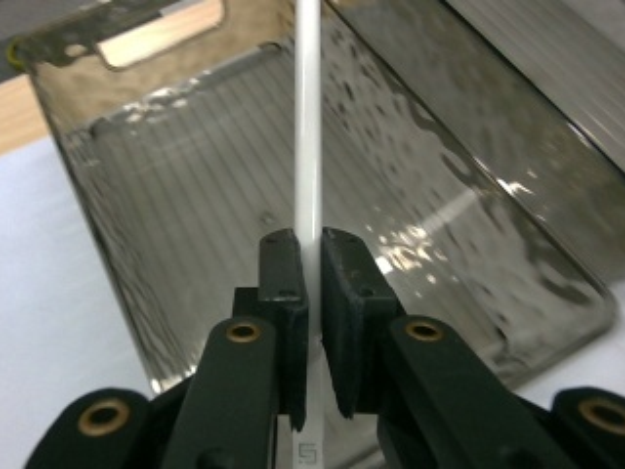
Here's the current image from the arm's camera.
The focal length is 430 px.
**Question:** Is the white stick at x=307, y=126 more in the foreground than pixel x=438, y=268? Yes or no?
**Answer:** Yes.

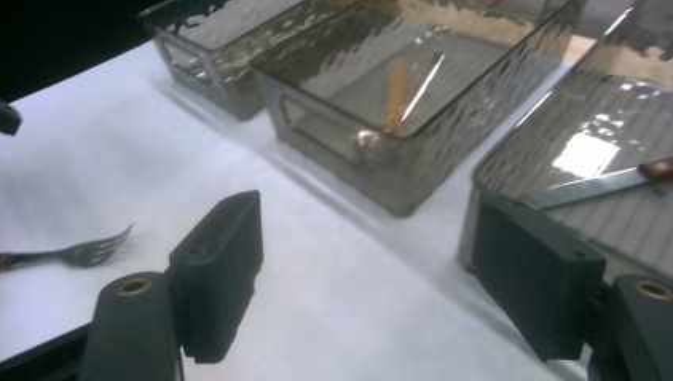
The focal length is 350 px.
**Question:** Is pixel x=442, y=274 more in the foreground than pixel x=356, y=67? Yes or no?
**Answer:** Yes.

